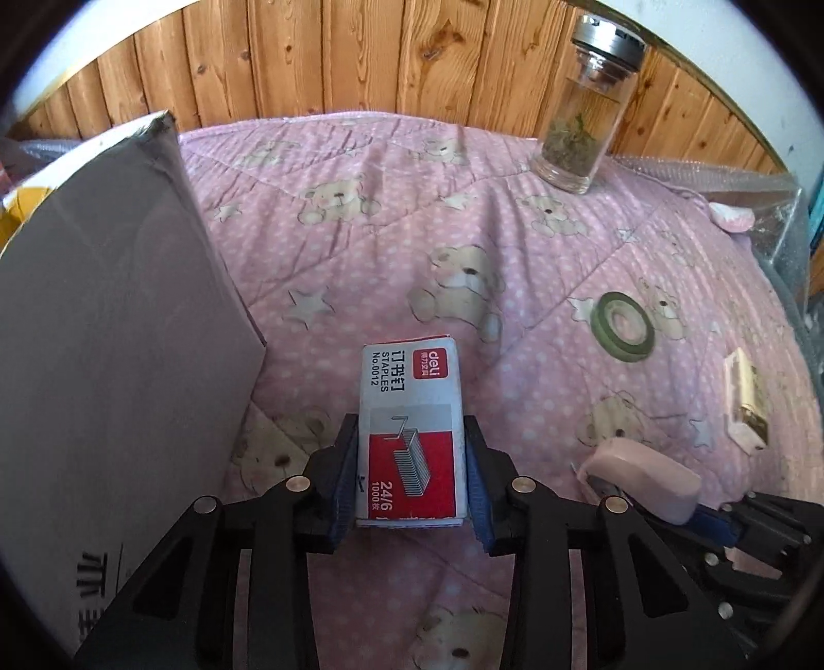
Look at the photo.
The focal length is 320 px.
> Which horizontal direction does the cardboard box located at [410, 450] take toward the green tape roll in this image, right or left?
right
> If the fingers spread to 8 centimeters, is the cardboard box located at [410, 450] narrow enough for them?
Yes
> With the green tape roll as the destination, does the cardboard box located at [410, 450] travel closer to the camera or farther from the camera?
farther
> When the cardboard box located at [410, 450] is moved to the green tape roll, is the motion up or down in the image?
up
